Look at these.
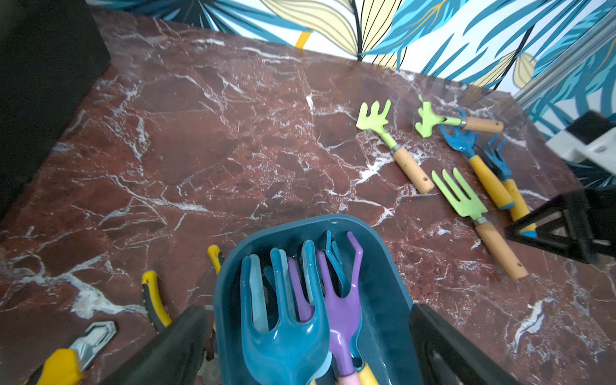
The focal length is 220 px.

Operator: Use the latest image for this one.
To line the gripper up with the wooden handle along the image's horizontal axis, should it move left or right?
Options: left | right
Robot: right
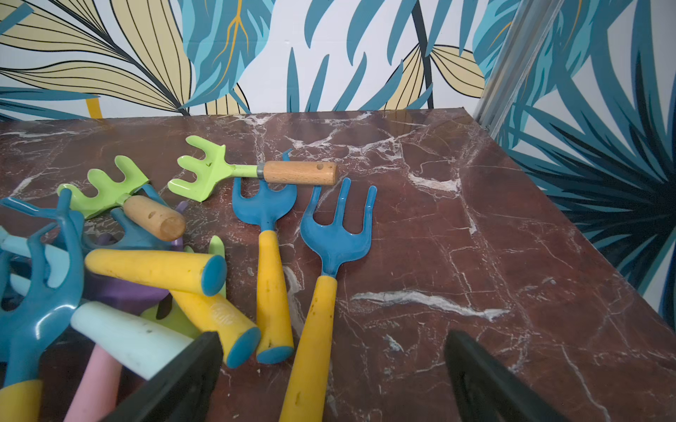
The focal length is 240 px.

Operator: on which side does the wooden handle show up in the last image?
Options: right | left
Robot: left
